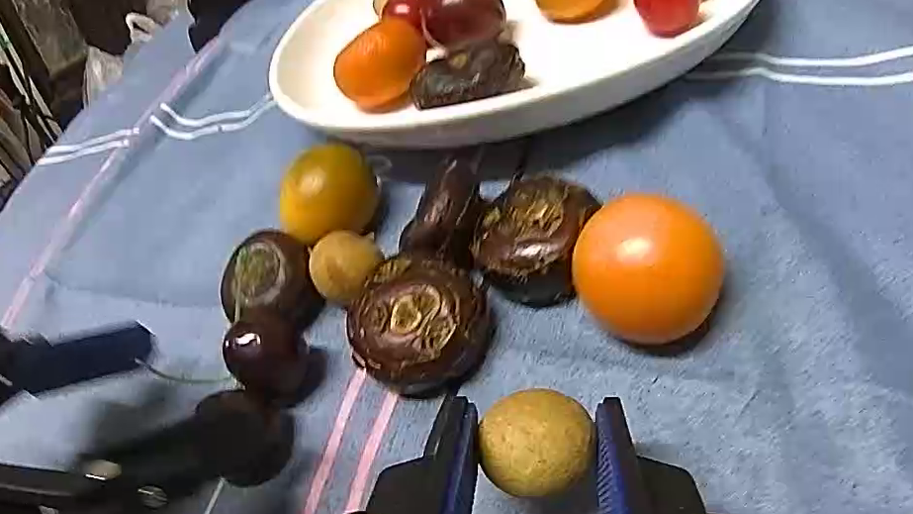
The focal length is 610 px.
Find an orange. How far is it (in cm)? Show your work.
Location: (648, 267)
Edge pixels: (579, 238), (718, 302)
Size in pixels = sqrt((718 - 579)^2 + (302 - 238)^2) = 153 px
True size: about 3.9 cm
Distance from the camera = focal length * true size / size in pixels = 610 * 3.9 / 153 = 15.5 cm
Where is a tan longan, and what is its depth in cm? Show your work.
Location: (534, 441)
Edge pixels: (536, 388), (536, 498)
Size in pixels = 498 - 388 = 110 px
True size: about 2.2 cm
Distance from the camera = focal length * true size / size in pixels = 610 * 2.2 / 110 = 12.2 cm
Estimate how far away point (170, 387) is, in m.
0.202
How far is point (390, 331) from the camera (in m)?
0.165
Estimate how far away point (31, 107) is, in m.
1.545
